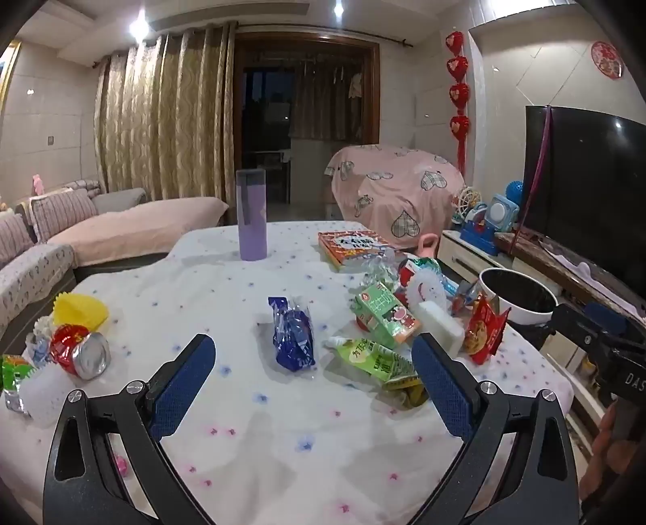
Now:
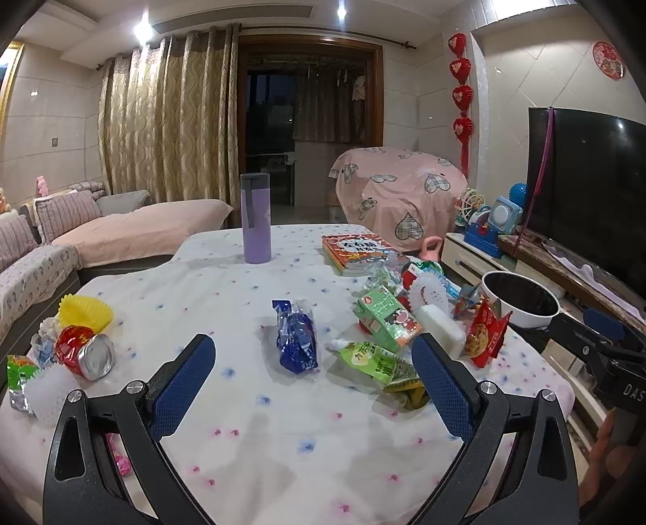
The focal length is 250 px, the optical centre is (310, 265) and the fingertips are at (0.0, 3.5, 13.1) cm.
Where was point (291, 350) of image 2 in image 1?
[287, 347]
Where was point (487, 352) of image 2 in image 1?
[486, 349]
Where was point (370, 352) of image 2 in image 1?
[368, 349]
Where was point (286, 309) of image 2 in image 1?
[283, 306]
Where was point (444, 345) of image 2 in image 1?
[444, 344]
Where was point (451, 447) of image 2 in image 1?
[451, 446]
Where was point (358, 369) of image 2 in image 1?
[356, 366]
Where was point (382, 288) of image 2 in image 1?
[379, 285]
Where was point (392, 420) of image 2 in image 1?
[391, 418]
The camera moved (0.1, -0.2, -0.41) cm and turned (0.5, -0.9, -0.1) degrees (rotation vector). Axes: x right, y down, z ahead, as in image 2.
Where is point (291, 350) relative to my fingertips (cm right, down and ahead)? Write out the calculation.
Same point in image 1: (287, 347)
Lens distortion: small
With the camera's turn undone = (287, 347) rotated by (-0.5, 0.9, 0.1) degrees = (291, 349)
Disparity in y = 349 - 350 = -1 px, too small to triangulate
Estimated depth ≈ 26.6 cm
Right of the camera ≈ -2.1 cm
Down from the camera ≈ 9.5 cm
Offset = (right, down, depth) - fingertips = (-2.1, 9.5, 26.6) - (0.0, 3.5, 13.1) = (-2.1, 6.0, 13.5) cm
Between the fingers? no
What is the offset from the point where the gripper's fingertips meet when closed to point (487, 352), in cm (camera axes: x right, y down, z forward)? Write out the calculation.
Same point in image 1: (486, 349)
Lens distortion: too large to triangulate
Estimated depth ≈ 24.2 cm
Right of the camera ≈ 22.4 cm
Down from the camera ≈ 11.1 cm
Offset = (right, down, depth) - fingertips = (22.4, 11.1, 24.2) - (0.0, 3.5, 13.1) = (22.4, 7.6, 11.1) cm
Between the fingers? no
